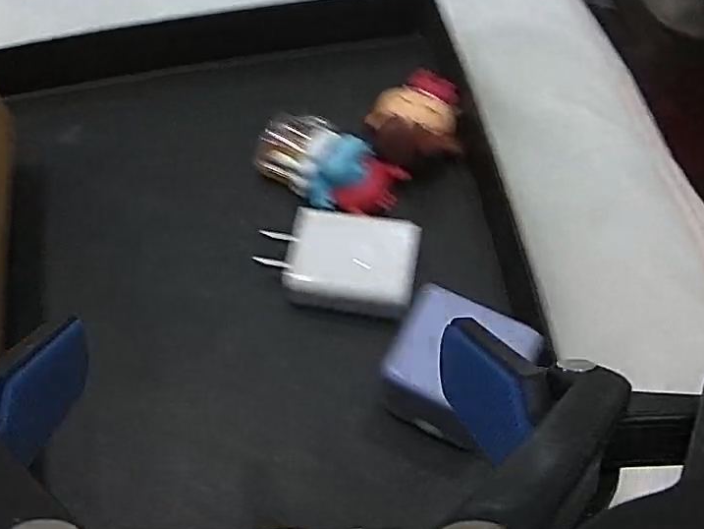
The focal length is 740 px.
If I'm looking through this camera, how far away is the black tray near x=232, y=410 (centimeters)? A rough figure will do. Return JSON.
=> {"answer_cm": 25}
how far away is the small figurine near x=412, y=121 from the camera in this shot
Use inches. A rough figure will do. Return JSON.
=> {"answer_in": 11}
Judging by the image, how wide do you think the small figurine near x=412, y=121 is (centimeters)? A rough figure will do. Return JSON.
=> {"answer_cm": 4}
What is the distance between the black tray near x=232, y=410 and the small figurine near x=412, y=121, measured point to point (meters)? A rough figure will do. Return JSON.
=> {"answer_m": 0.13}
